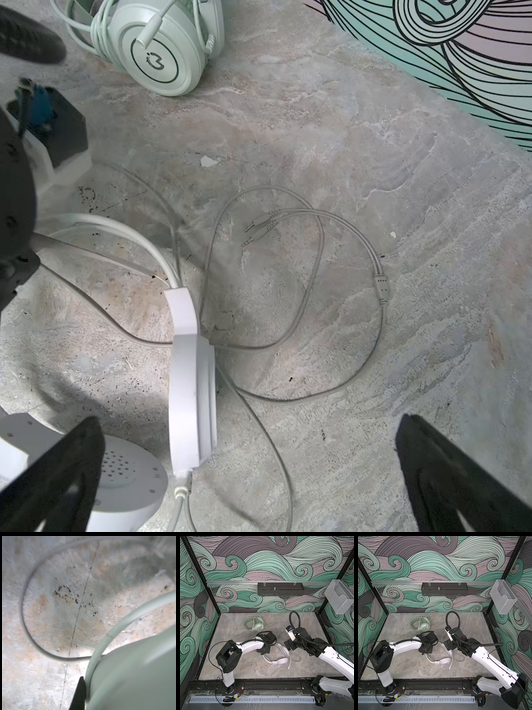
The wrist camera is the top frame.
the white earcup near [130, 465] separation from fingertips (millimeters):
195
